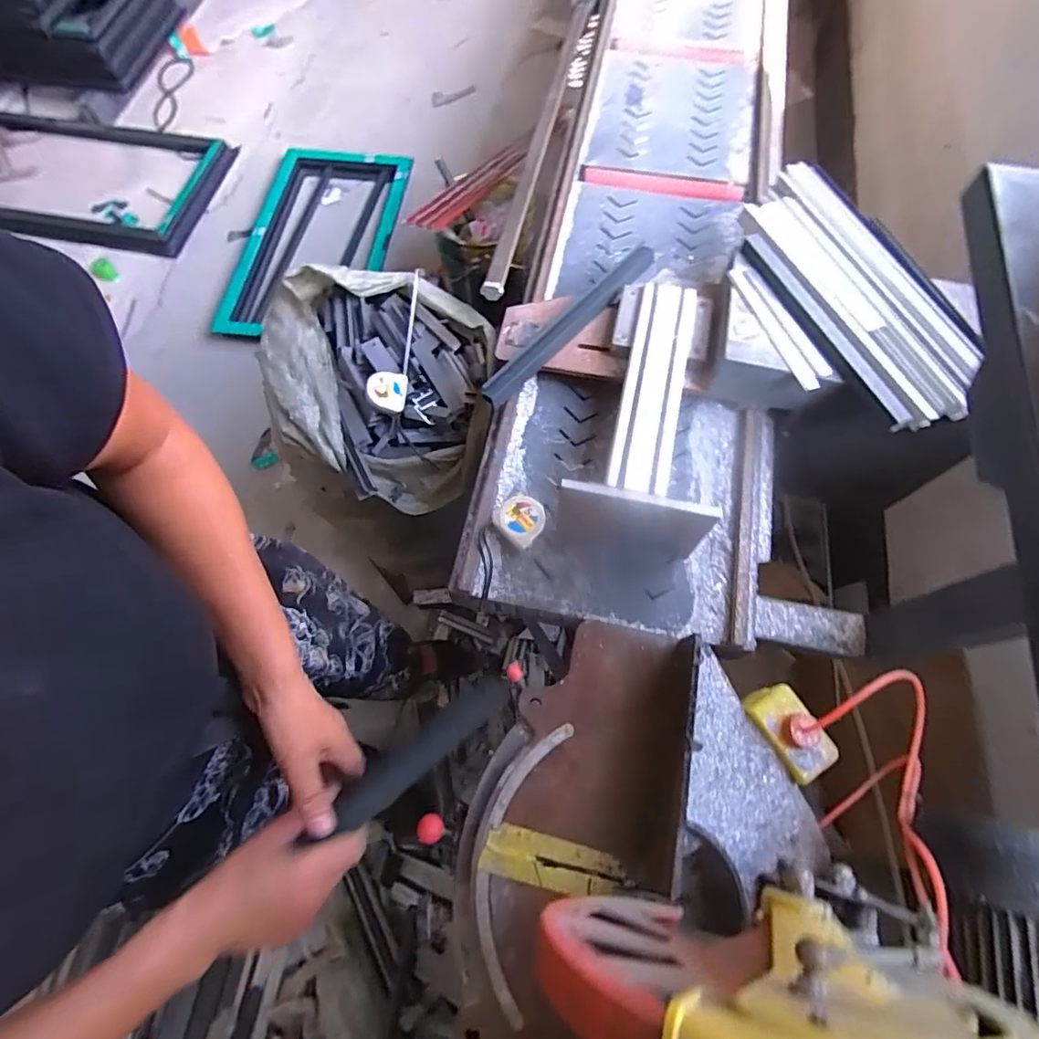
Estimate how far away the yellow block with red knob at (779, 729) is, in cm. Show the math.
Opposite edges: (760, 688), (821, 775)
True size ~ 12.8 cm
Size in pixels = sqrt((821 - 760)**2 + (775 - 688)**2) = 106 px
Focal length ~ 540 px
Distance from the camera = focal length * true size / size in pixels = 540 * 12.8 / 106 = 65.2 cm
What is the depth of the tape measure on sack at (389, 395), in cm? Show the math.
Opposite edges: (365, 391), (408, 391)
True size ~ 7.3 cm
Size in pixels = 408 - 365 = 43 px
Distance from the camera = focal length * true size / size in pixels = 540 * 7.3 / 43 = 91.7 cm
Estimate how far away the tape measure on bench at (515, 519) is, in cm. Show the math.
Opposite edges: (502, 502), (539, 536)
True size ~ 7.0 cm
Size in pixels = sqrt((539 - 502)**2 + (536 - 502)**2) = 50 px
Distance from the camera = focal length * true size / size in pixels = 540 * 7.0 / 50 = 75.6 cm
